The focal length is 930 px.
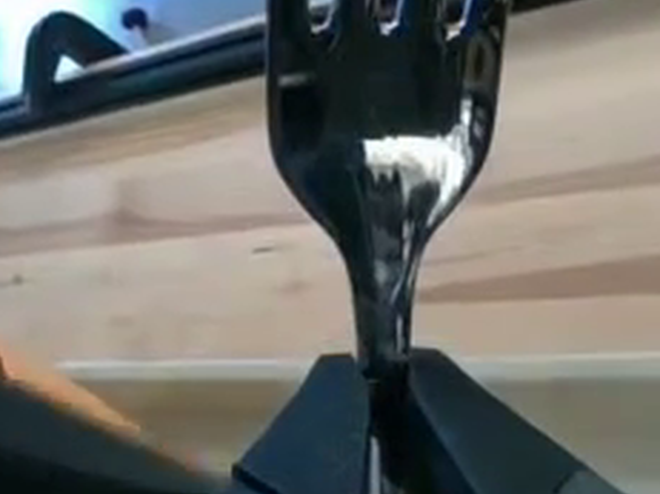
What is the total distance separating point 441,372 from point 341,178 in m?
0.025

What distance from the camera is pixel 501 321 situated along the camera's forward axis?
36.9cm

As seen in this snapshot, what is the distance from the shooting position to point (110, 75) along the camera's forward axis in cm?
59.6

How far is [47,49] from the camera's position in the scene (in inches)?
24.35

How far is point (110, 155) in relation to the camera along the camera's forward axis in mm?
575

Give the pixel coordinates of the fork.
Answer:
(398, 35)

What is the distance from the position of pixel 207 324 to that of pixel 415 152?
1.198 ft

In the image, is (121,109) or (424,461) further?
(121,109)

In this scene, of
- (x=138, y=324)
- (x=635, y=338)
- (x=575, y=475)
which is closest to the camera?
(x=575, y=475)

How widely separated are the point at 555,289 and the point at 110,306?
25.8cm

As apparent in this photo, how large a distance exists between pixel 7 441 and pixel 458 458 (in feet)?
0.280

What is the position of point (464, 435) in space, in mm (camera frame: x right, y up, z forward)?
(12, -17, 83)

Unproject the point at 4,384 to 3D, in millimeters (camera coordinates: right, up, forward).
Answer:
(-52, -22, 145)

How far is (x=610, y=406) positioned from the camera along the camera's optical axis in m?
0.325

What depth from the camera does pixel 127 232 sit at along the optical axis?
53.2 centimetres

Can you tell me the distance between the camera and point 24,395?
14.5cm

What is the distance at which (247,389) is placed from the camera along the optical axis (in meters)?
0.405

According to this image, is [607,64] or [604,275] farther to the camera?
[607,64]
